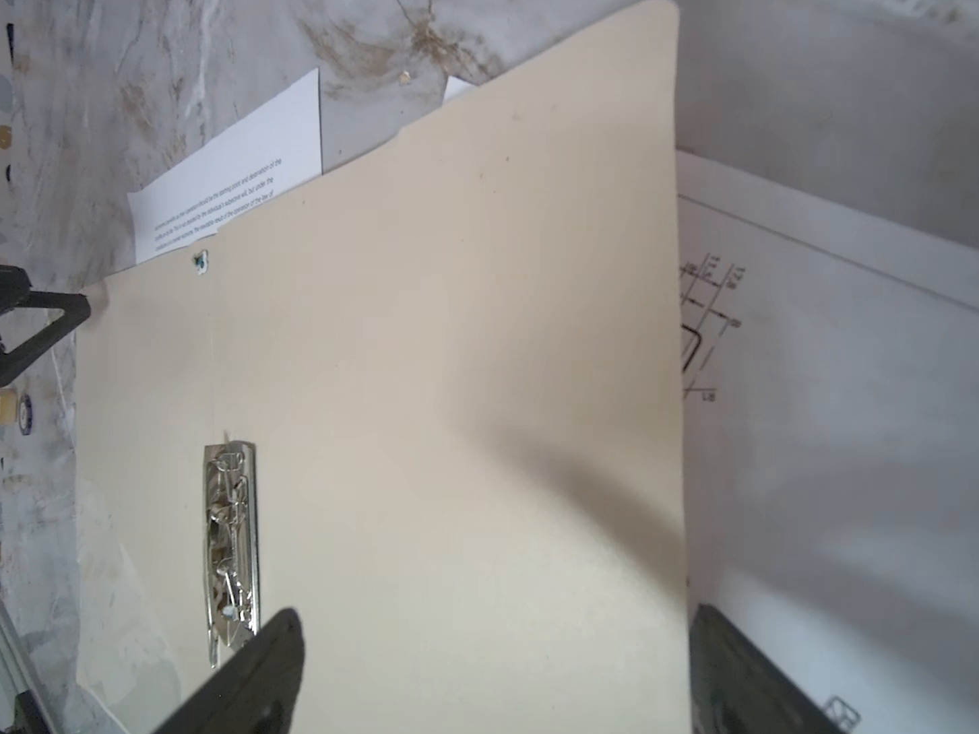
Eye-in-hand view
- Which way should the gripper drift, right or left, to steer clear of the metal clip?
- Right.
- If the metal clip were shoved to the left across the picture, would it head toward the middle or the edge?
- The edge.
